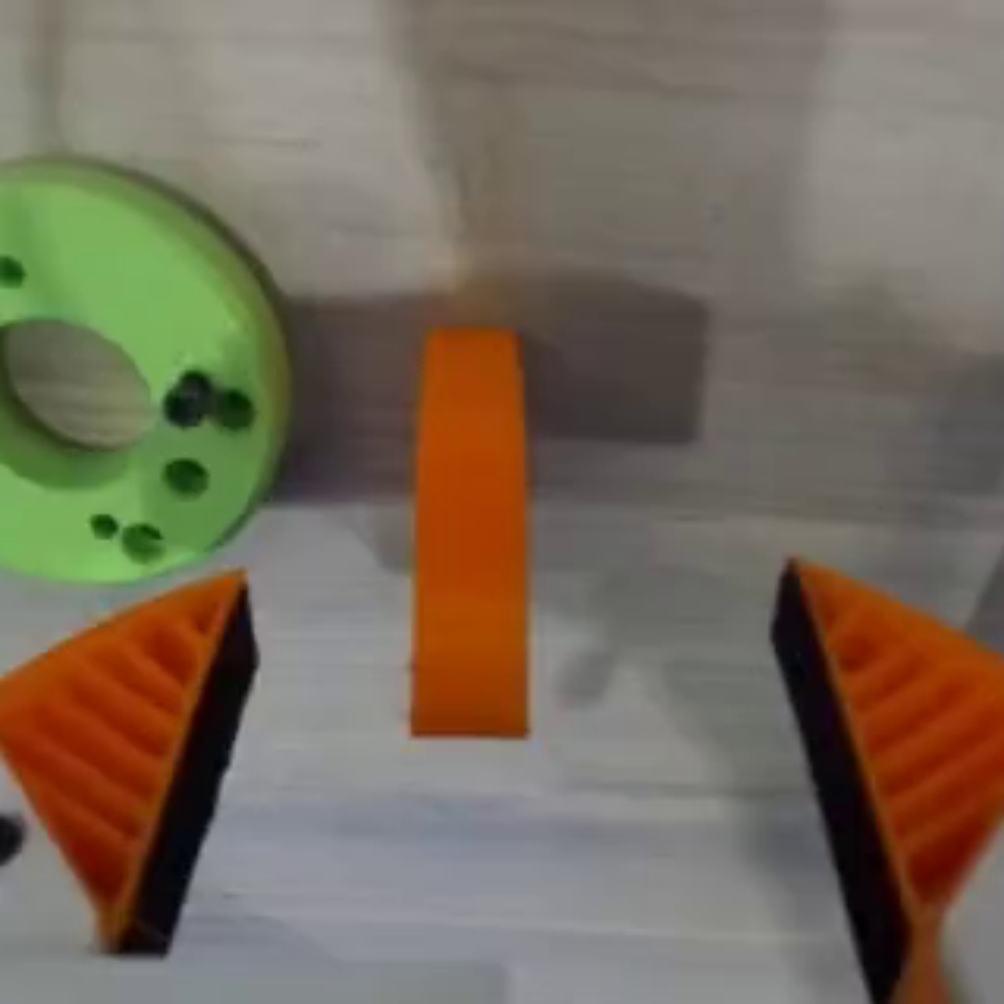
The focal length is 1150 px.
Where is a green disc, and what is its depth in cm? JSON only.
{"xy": [45, 240], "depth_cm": 21.5}
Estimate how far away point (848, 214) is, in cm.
23.4
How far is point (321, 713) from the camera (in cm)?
29.8
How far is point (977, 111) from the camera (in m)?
0.224
